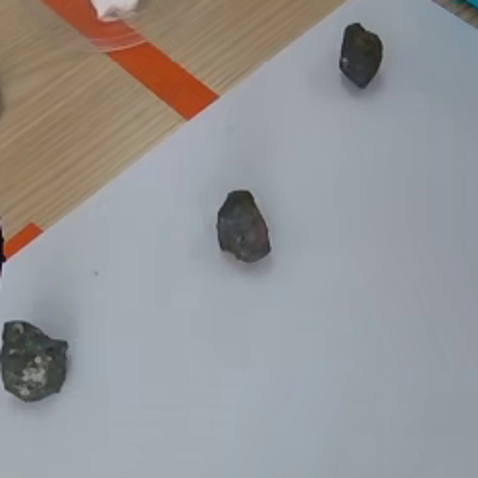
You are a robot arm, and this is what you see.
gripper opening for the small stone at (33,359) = 23 mm.
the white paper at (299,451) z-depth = 264 mm.
